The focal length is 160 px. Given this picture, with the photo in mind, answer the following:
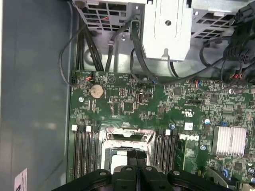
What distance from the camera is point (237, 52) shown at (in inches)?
6.74

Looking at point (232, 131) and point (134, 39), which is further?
point (232, 131)

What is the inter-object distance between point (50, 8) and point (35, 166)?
166 millimetres

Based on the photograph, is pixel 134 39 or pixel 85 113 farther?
pixel 85 113

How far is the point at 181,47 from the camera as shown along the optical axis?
15.8 centimetres

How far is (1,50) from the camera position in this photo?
4.16 inches

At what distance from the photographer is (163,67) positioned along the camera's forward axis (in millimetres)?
254

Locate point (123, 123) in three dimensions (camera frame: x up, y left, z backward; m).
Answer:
(-0.041, 0.006, -0.245)

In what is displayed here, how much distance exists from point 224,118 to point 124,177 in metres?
0.22

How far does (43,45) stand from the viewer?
0.16 m

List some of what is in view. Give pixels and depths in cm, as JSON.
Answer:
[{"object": "silver heatsink", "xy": [231, 140], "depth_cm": 23.9}, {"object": "cpu", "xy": [118, 161], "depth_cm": 24.0}]

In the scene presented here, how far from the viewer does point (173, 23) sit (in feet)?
0.51

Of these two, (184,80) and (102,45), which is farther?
(102,45)

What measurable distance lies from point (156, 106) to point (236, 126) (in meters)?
0.13

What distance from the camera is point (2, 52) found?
107 mm

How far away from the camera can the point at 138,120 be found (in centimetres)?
24.5

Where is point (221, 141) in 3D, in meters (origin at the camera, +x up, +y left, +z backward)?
(-0.068, -0.144, -0.239)

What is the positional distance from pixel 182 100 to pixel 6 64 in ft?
0.72
